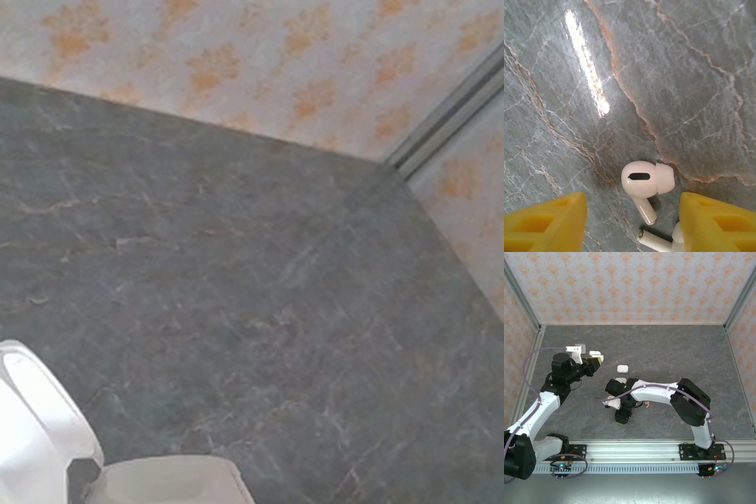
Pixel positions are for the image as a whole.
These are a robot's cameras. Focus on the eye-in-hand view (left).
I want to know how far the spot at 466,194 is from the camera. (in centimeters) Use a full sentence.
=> The depth of the spot at 466,194 is 90 centimeters.
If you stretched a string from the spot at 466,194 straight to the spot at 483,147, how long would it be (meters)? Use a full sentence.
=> As the crow flies, the spot at 466,194 to the spot at 483,147 is 0.05 meters.
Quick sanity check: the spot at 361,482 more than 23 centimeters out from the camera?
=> Yes
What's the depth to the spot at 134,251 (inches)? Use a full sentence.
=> From where the picture was taken, the spot at 134,251 is about 19 inches away.
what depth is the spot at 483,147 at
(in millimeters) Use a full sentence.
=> In this image, the depth of the spot at 483,147 is roughly 892 millimeters.
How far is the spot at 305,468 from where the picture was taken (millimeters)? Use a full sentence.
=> The z-distance from the camera to the spot at 305,468 is 456 millimeters.
